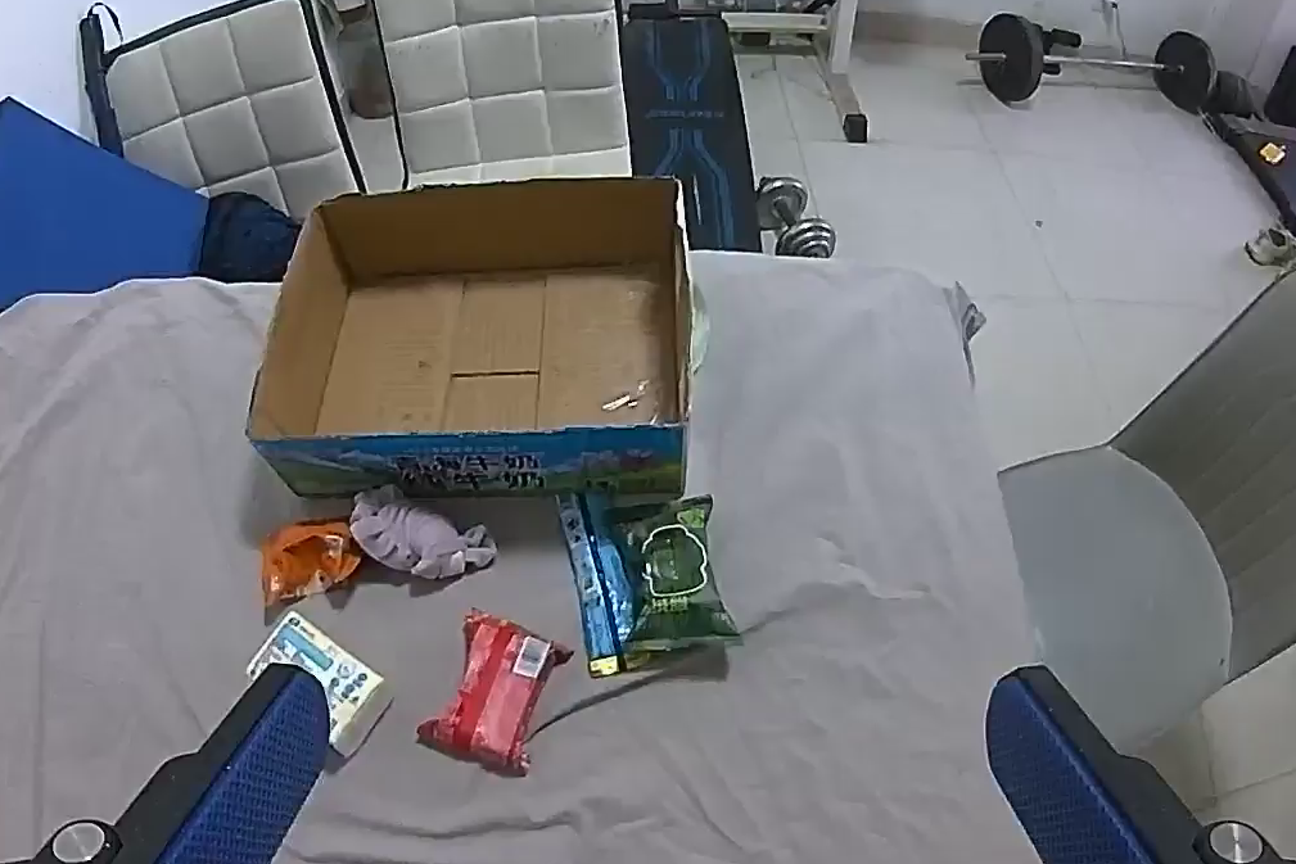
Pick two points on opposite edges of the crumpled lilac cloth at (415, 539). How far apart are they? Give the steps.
True span ≈ 11.4 cm
Opposite edges: (350, 514), (486, 568)
Span in pixels = sqrt((486 - 350)^2 + (568 - 514)^2) = 146 px
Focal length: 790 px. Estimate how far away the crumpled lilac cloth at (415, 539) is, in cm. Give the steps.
Distance from the camera = focal length * true span / span in pixels = 790 * 11.4 / 146 = 61.7 cm
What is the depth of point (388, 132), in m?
2.06
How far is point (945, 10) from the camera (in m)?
2.23
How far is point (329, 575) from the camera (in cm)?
57.8
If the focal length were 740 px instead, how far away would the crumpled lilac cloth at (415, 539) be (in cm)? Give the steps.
Distance from the camera = focal length * true span / span in pixels = 740 * 11.4 / 146 = 57.8 cm
